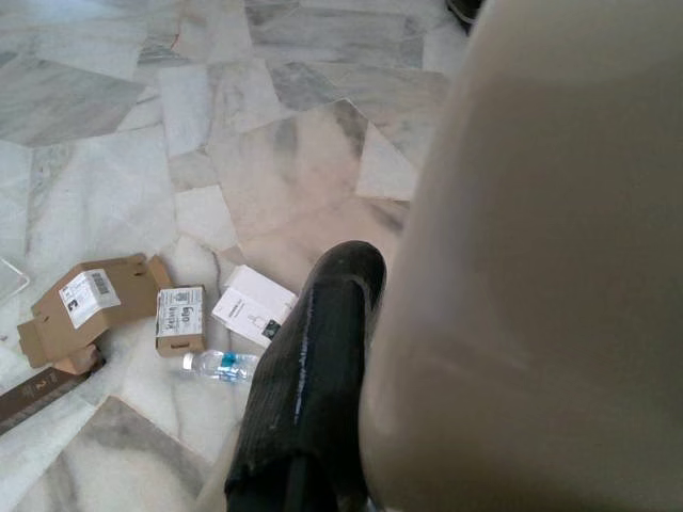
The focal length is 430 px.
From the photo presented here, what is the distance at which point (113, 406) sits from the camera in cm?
71.6

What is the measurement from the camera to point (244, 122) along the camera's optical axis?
1082mm

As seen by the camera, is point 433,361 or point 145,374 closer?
point 433,361

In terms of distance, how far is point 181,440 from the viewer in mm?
694

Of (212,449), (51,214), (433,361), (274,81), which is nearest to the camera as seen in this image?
(433,361)

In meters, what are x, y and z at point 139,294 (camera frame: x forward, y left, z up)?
(0.803, 0.375, -0.082)

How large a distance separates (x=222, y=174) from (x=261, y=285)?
33.2 cm

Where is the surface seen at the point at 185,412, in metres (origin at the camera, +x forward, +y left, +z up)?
(0.716, 0.259, -0.266)

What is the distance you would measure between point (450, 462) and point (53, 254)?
0.988 meters

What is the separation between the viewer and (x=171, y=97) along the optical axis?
111.5 cm

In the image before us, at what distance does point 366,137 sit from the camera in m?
1.078

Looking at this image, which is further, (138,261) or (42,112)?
(42,112)

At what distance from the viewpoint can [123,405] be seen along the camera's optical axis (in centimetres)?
71.7

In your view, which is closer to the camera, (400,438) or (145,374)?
(400,438)

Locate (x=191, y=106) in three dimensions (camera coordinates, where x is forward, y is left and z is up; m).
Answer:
(1.102, 0.382, 0.368)

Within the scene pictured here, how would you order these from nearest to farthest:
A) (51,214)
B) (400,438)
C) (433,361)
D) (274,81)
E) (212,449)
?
1. (400,438)
2. (433,361)
3. (212,449)
4. (51,214)
5. (274,81)

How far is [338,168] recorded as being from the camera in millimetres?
1018

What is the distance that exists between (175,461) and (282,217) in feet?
1.622

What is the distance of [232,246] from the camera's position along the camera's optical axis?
0.889 meters

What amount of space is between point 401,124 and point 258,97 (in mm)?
378

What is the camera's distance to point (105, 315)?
745 millimetres

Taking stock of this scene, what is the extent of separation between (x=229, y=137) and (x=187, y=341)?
1.755ft

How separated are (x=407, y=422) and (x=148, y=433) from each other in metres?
0.752
